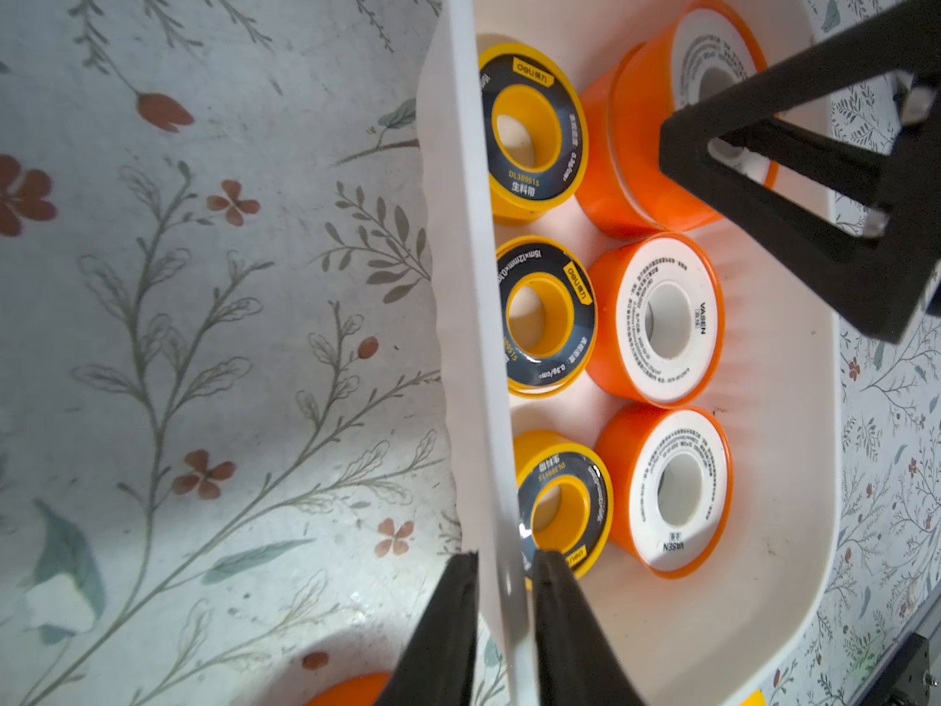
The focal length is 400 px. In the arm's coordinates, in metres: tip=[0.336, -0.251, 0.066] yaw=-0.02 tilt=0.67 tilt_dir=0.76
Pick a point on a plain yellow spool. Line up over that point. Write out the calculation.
Plain yellow spool: at (526, 86)
Where the gripper would land: (440, 493)
Gap right in the picture ≈ 0.021 m
Gap up in the picture ≈ 0.132 m
Picture right, in the arm's axes = (cos(yaw), sin(yaw)) = (cos(-0.02), sin(-0.02)) = (1.000, -0.020)
Picture up, in the arm's axes = (-sin(yaw), cos(yaw)) = (0.020, 1.000)
Move = gap right × picture right + gap up × picture up = 0.021 × (1.000, -0.020) + 0.132 × (0.020, 1.000) = (0.024, 0.132) m
Target = tip + move = (0.336, -0.251) + (0.024, 0.132) = (0.360, -0.119) m
Length of the move = √(0.024² + 0.132²) = 0.134 m
Lined up already (within 0.02 m)? 0.134 ≥ 0.02, so no
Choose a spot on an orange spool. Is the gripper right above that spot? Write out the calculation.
Orange spool: at (663, 452)
Where the gripper would land: (440, 493)
Gap right in the picture ≈ 0.084 m
Gap up in the picture ≈ 0.011 m
Picture right, in the arm's axes = (cos(yaw), sin(yaw)) = (cos(-0.02), sin(-0.02)) = (1.000, -0.020)
Picture up, in the arm's axes = (-sin(yaw), cos(yaw)) = (0.020, 1.000)
Move = gap right × picture right + gap up × picture up = 0.084 × (1.000, -0.020) + 0.011 × (0.020, 1.000) = (0.084, 0.009) m
Target = tip + move = (0.336, -0.251) + (0.084, 0.009) = (0.420, -0.242) m
Length of the move = √(0.084² + 0.009²) = 0.084 m
Lined up (within 0.02 m)? 0.084 ≥ 0.02, so no
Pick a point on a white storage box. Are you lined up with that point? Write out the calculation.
White storage box: at (698, 633)
Where the gripper would land: (440, 493)
Gap right in the picture ≈ 0.088 m
Gap up in the picture ≈ -0.053 m
Picture right, in the arm's axes = (cos(yaw), sin(yaw)) = (cos(-0.02), sin(-0.02)) = (1.000, -0.020)
Picture up, in the arm's axes = (-sin(yaw), cos(yaw)) = (0.020, 1.000)
Move = gap right × picture right + gap up × picture up = 0.088 × (1.000, -0.020) + (-0.053) × (0.020, 1.000) = (0.087, -0.055) m
Target = tip + move = (0.336, -0.251) + (0.087, -0.055) = (0.423, -0.306) m
Length of the move = √(0.087² + (-0.055)²) = 0.103 m
Lined up (within 0.02 m)? 0.103 ≥ 0.02, so no
